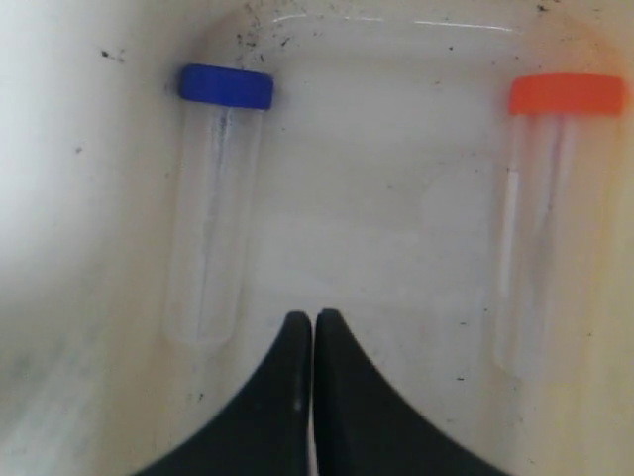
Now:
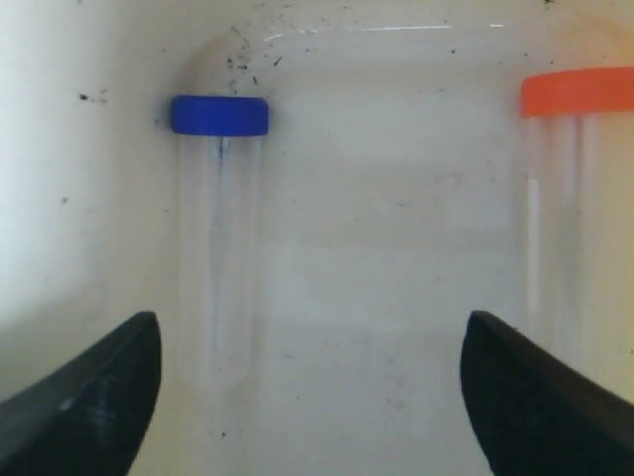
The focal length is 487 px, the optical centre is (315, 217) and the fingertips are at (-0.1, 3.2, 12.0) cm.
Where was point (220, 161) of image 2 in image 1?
[222, 131]
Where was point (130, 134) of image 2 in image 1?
[142, 96]
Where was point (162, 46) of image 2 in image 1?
[183, 12]
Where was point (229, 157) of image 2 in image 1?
[231, 128]
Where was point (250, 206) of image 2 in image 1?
[247, 177]
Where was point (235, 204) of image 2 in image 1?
[233, 173]
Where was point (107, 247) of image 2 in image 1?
[112, 202]
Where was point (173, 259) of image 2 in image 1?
[169, 222]
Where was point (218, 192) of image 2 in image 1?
[218, 161]
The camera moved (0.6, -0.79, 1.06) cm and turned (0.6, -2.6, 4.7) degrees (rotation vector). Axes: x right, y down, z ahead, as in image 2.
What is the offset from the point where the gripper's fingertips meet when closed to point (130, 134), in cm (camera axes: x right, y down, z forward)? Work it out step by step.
Match in image 1: (142, 96)
Lens distortion: small
Corrected for the turn = (142, 96) rotated by (-0.6, 2.6, -4.7) degrees = (158, 117)
Disparity in x = 158 - 130 = 28 px
Pixels from centre = 158 - 315 = -157 px
Depth = (focal length * move right - pixels from centre * move ahead) / disparity = (487 * 0.6 - (-157) * 1.06) / 28 = (292.2 - (-166.42)) / 28 = 458.62 / 28 = 16.4 cm
Right of the camera = (x - centre x) * depth / focal length = (130 - 315) * 16.4 / 487 = -6.2 cm
Down from the camera = (y - centre y) * depth / focal length = (134 - 217) * 16.4 / 487 = -2.8 cm
Offset = (right, down, depth) - fingertips = (-6.2, -2.8, 16.4) - (-0.1, 3.2, 12.0) = (-6.1, -6.0, 4.4) cm
Between the fingers? no
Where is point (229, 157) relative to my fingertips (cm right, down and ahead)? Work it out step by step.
Match in image 1: (231, 128)
Lens distortion: small
Corrected for the turn = (231, 128) rotated by (-0.6, 2.6, -4.7) degrees = (247, 140)
Disparity in x = 247 - 229 = 18 px
Pixels from centre = 247 - 315 = -68 px
Depth = (focal length * move right - pixels from centre * move ahead) / disparity = (487 * 0.6 - (-68) * 1.06) / 18 = (292.2 - (-72.08)) / 18 = 364.28 / 18 = 20.2 cm
Right of the camera = (x - centre x) * depth / focal length = (229 - 315) * 20.2 / 487 = -3.6 cm
Down from the camera = (y - centre y) * depth / focal length = (157 - 217) * 20.2 / 487 = -2.5 cm
Offset = (right, down, depth) - fingertips = (-3.6, -2.5, 20.2) - (-0.1, 3.2, 12.0) = (-3.5, -5.7, 8.2) cm
Between the fingers? no
